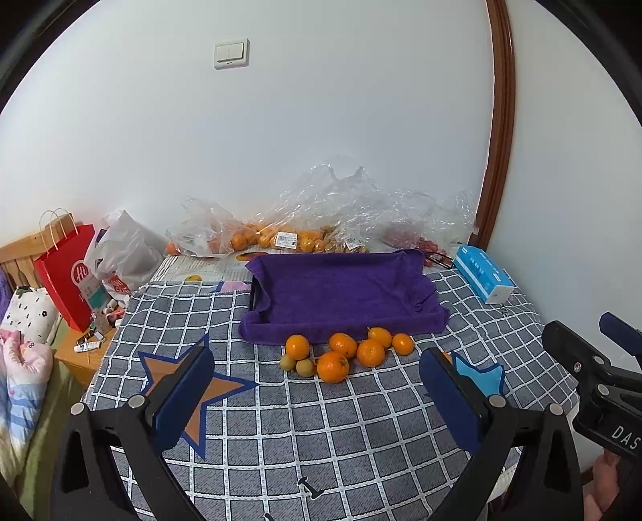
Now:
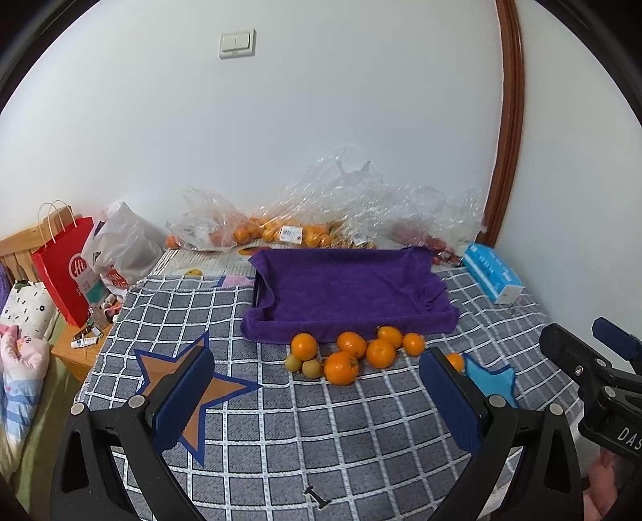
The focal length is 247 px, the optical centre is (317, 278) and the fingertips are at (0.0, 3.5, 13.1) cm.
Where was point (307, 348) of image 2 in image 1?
[300, 349]
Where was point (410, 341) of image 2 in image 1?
[399, 341]
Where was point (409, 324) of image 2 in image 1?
[399, 324]
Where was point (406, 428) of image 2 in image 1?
[395, 423]
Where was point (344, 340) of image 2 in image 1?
[335, 341]
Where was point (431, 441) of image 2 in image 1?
[419, 435]
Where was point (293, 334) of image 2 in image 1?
[287, 335]
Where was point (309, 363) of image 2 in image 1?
[303, 363]
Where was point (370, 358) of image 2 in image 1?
[360, 358]
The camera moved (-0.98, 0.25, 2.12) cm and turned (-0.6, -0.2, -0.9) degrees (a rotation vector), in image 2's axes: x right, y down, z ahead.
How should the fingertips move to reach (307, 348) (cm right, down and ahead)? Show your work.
In image 1: (300, 349)
Lens distortion: small
Corrected for the turn = (300, 349) rotated by (0.6, 0.2, 0.9) degrees = (300, 346)
Shift in x = 300 − 307 = -7 px, too small to triangulate
Depth by eye ≈ 29.0 cm
Right of the camera ≈ -1.2 cm
Down from the camera ≈ 8.5 cm
From the fingertips = (right, down, depth) − fingertips = (-1.2, 8.5, 29.0) − (0.0, 3.5, 13.1) = (-1.2, 5.0, 15.9) cm
Would closing now pinch that exact spot? no
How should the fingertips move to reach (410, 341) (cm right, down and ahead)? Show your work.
In image 1: (399, 341)
Lens distortion: too large to triangulate
Depth by eye ≈ 33.1 cm
Right of the camera ≈ 13.5 cm
Down from the camera ≈ 9.1 cm
From the fingertips = (right, down, depth) − fingertips = (13.5, 9.1, 33.1) − (0.0, 3.5, 13.1) = (13.5, 5.6, 20.0) cm
Would closing now pinch that exact spot? no
